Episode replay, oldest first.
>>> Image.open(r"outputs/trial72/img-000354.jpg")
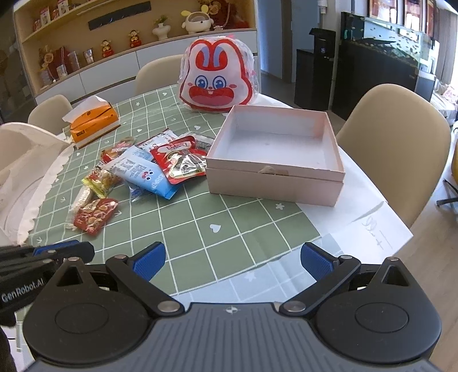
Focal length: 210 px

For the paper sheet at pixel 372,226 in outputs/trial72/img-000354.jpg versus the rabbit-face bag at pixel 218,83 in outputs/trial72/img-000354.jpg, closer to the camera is the paper sheet.
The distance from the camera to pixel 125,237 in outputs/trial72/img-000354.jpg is 29 centimeters.
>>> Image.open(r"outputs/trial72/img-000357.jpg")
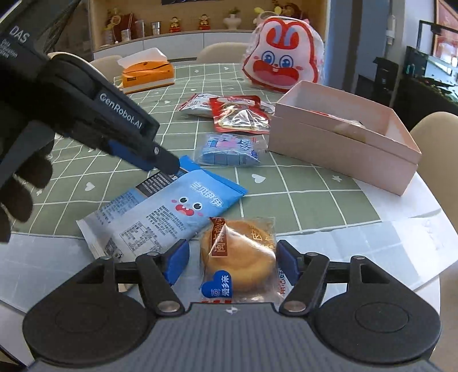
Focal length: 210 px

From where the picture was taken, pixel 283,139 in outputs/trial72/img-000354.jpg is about 44 centimeters away.
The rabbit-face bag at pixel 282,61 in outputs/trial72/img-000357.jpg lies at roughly 44 centimeters from the camera.
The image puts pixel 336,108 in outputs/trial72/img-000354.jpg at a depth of 218 centimeters.
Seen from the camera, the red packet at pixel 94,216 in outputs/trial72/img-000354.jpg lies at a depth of 30 centimeters.
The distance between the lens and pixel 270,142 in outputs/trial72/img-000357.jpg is 27 centimeters.
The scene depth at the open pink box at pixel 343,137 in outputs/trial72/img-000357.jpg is 22 centimeters.
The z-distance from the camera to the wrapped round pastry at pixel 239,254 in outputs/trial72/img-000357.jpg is 12 centimeters.
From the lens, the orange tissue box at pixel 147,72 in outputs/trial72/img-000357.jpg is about 51 centimeters away.
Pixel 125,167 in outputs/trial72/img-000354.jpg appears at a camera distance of 35 centimeters.
